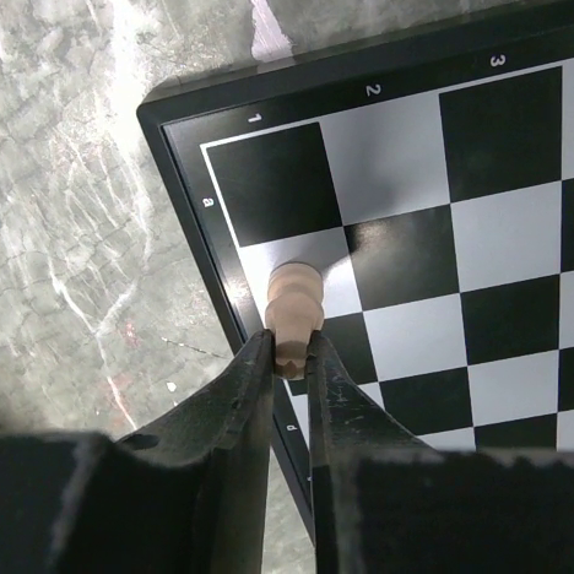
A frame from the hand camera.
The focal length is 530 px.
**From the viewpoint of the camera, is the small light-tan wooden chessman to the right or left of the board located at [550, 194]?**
left

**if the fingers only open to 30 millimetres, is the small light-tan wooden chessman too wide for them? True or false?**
False

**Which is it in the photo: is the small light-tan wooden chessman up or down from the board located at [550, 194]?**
down

